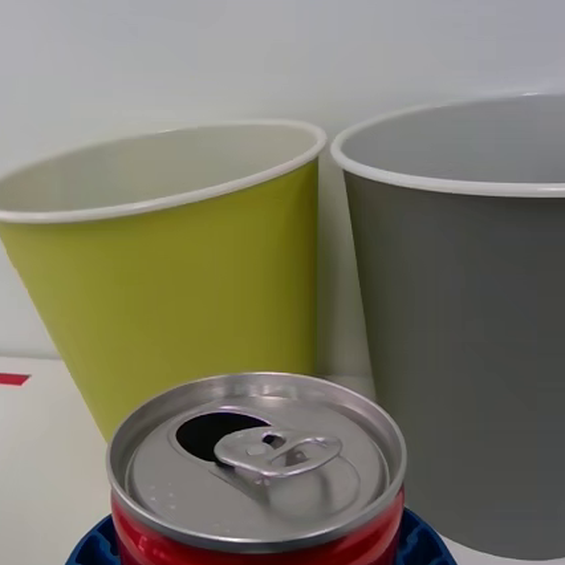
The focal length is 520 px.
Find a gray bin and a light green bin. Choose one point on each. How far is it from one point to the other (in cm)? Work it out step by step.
Gray bin: pixel (474, 344), depth ≈ 23.0 cm
Light green bin: pixel (167, 276), depth ≈ 25.3 cm
Difference across the image ≈ 14.3 cm
Depth difference = 25.3 - 23.0 = 2.3 cm
Straight-line distance = √(difference across the image² + depth difference²) = √(14.3² + 2.3²) = 14.5 cm
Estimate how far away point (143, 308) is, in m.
0.265
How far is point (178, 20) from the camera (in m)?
0.366
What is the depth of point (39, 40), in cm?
39.8
